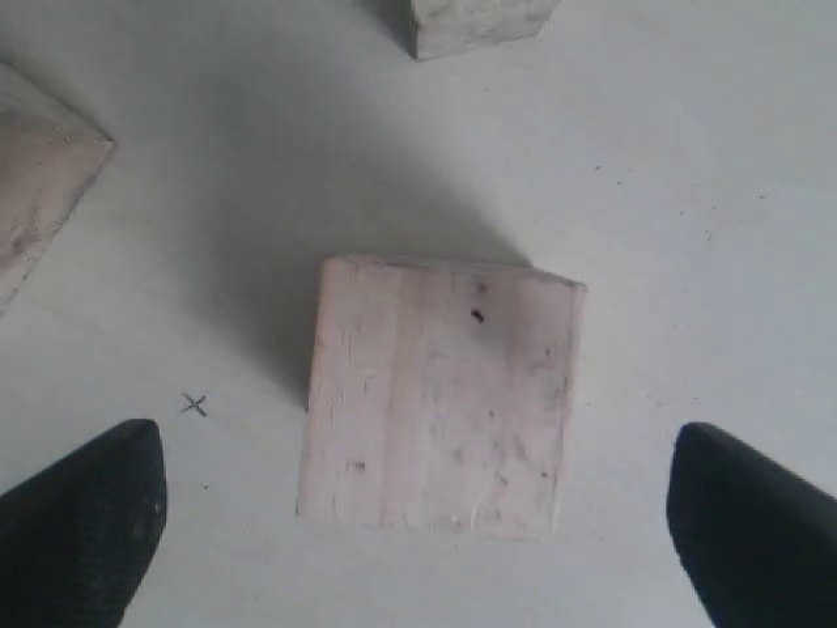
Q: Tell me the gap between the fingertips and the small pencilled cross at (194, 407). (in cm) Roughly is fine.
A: 12
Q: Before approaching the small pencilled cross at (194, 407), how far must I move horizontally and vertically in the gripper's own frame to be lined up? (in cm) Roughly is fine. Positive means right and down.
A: [-7, 4]
